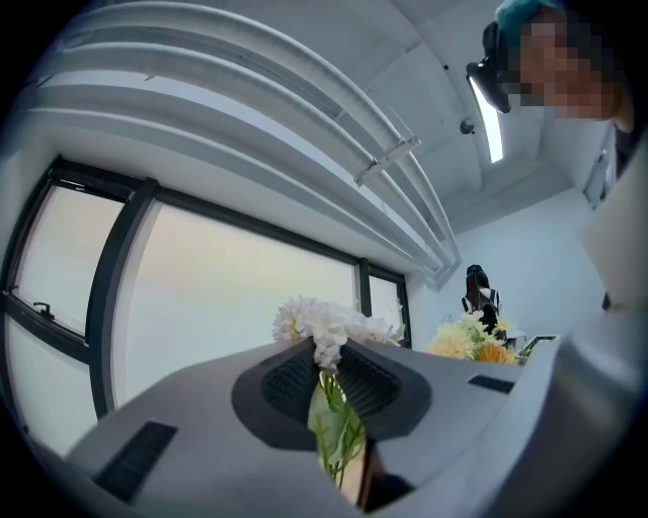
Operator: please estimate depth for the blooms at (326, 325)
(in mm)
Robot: 101
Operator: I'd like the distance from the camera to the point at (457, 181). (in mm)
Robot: 2004
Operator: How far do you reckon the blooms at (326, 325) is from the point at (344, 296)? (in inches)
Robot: 46.6
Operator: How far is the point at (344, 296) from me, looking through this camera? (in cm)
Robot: 124.2
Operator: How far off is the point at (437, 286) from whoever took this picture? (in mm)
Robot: 2269
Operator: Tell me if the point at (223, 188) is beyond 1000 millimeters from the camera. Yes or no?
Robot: No.
